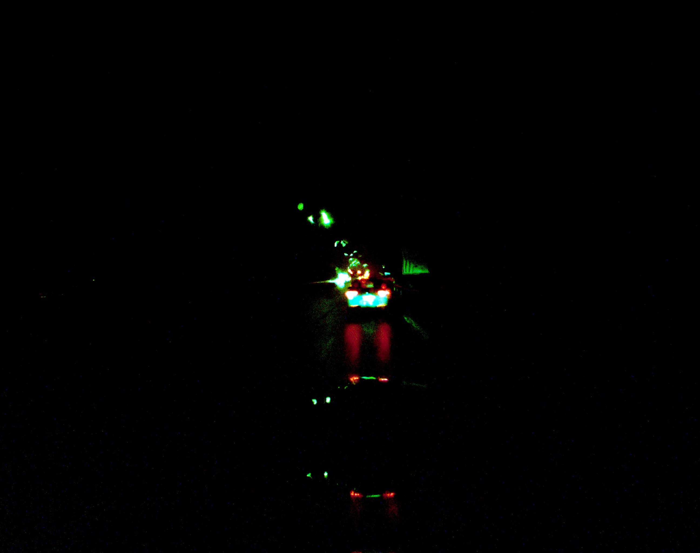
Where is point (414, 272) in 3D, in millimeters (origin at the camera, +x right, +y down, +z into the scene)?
(4847, -163, 21286)

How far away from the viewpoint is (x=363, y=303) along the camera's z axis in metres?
9.86

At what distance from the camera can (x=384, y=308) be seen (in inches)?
389

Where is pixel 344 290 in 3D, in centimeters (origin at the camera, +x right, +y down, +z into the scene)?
(-40, 58, 1008)

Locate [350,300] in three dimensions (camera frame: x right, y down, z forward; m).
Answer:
(-0.17, 0.95, 9.96)

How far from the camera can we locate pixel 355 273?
203 ft

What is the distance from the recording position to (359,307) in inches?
386

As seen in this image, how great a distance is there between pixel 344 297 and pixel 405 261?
1236 centimetres

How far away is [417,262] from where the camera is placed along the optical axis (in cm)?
2129

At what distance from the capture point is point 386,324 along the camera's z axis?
8.25 metres

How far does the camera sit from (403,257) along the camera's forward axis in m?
21.4

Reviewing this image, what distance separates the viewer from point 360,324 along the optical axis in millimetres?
9803

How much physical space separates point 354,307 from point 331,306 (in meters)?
3.98

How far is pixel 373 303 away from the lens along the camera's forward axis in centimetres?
986
